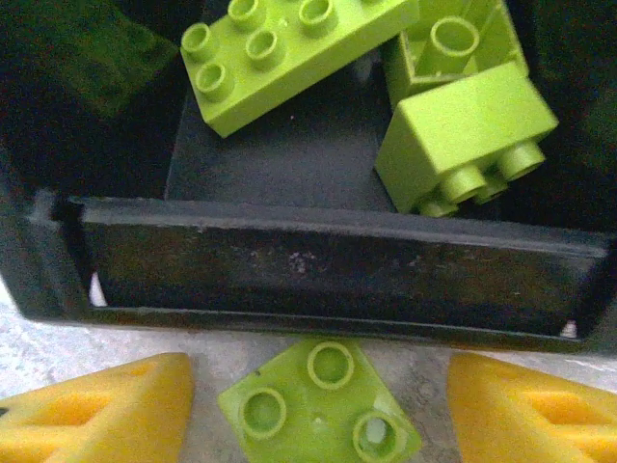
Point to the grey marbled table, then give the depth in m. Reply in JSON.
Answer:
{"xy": [29, 351], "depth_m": 0.097}

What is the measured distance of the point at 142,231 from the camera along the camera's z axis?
0.06 m

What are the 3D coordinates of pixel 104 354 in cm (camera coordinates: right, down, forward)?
(-5.4, 3.2, 9.8)

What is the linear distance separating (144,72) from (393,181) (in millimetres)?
69

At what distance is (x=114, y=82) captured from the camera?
0.08m

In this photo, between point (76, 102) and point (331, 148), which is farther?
point (331, 148)

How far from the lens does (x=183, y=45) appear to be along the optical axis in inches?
4.17

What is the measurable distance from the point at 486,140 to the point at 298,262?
0.166 feet

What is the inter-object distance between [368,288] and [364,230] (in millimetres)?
12

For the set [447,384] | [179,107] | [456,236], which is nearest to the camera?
[456,236]

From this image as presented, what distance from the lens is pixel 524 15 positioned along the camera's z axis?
0.10 meters

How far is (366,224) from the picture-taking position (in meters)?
0.06

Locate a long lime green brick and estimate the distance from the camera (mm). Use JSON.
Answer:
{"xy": [290, 47], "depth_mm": 98}

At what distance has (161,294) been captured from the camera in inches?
2.72

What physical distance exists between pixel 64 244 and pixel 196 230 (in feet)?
0.07

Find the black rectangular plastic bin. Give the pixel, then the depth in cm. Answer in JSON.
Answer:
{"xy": [328, 260], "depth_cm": 6.6}

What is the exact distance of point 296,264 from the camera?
66 mm

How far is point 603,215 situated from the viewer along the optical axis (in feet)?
0.24

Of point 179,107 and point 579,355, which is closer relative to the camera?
point 579,355

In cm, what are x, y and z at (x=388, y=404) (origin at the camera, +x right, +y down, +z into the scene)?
(1.6, 3.5, 7.7)
